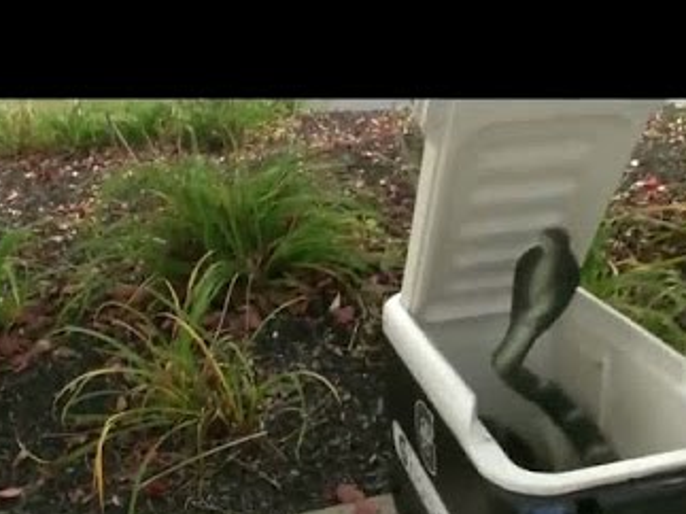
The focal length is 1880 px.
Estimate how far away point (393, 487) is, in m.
2.96
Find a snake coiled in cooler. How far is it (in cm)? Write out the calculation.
Pixel: (525, 330)
Edge pixels: (534, 464), (540, 234)
Apparent span = sqrt((540 - 534)**2 + (464 - 234)**2) = 230 px
Physical span ~ 36.0 cm
Depth = focal length * physical span / apparent span = 1880 * 36.0 / 230 = 294.3 cm
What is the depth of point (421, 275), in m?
2.92
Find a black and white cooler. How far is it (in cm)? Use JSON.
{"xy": [587, 351], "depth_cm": 300.1}
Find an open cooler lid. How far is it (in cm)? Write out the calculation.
Pixel: (508, 192)
Edge pixels: (402, 289), (659, 100)
Apparent span = sqrt((659 - 402)**2 + (289 - 100)**2) = 319 px
Physical span ~ 48.6 cm
Depth = focal length * physical span / apparent span = 1880 * 48.6 / 319 = 286.4 cm
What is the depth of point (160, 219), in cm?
272.0
